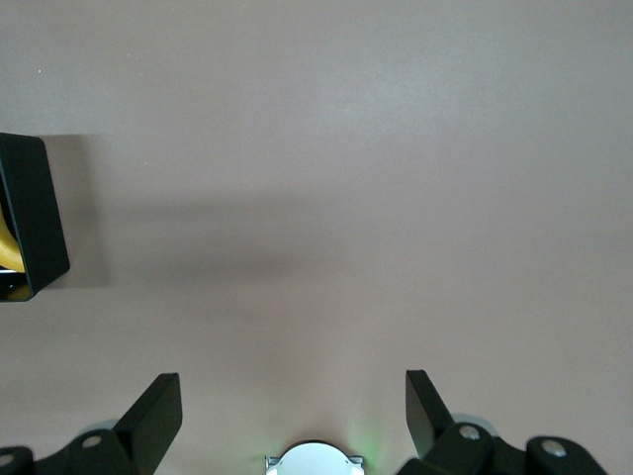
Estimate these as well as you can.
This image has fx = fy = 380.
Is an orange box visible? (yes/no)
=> No
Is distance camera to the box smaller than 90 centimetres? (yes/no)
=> Yes
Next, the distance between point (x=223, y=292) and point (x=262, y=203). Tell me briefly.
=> approx 16.9 centimetres
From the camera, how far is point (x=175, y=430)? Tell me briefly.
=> 14.8 centimetres, roughly.
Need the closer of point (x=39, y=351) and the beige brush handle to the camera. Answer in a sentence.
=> No beige brush handle in view, so I can't say.
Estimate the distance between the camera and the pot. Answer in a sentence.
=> I don't see a pot.
